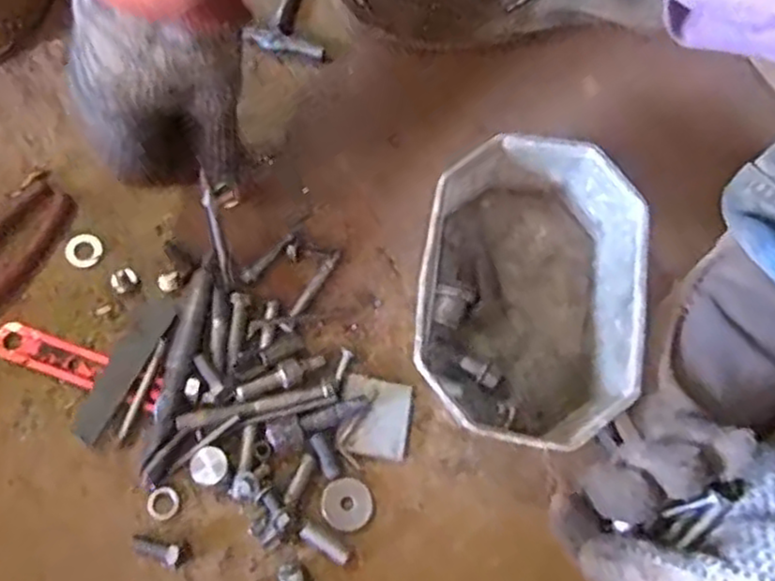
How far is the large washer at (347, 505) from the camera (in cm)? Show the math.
Edges: (347, 476), (347, 535)
True size ~ 3.6 cm
Apparent size = 535 - 476 = 59 px
Focal length ~ 710 px
Depth = focal length * true size / apparent size = 710 * 3.6 / 59 = 43.3 cm
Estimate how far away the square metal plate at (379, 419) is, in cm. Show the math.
Edges: (381, 379), (369, 459)
True size ~ 5.2 cm
Apparent size = sqrt((381 - 369)**2 + (459 - 379)**2) = 81 px
Depth = focal length * true size / apparent size = 710 * 5.2 / 81 = 45.6 cm
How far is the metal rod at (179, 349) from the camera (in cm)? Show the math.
Edges: (208, 257), (147, 467)
True size ~ 13.9 cm
Apparent size = sqrt((208 - 147)**2 + (467 - 257)**2) = 219 px
Depth = focal length * true size / apparent size = 710 * 13.9 / 219 = 45.1 cm
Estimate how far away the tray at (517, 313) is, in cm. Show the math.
Edges: (531, 136), (531, 449)
True size ~ 19.8 cm
Apparent size = 449 - 136 = 313 px
Depth = focal length * true size / apparent size = 710 * 19.8 / 313 = 44.9 cm
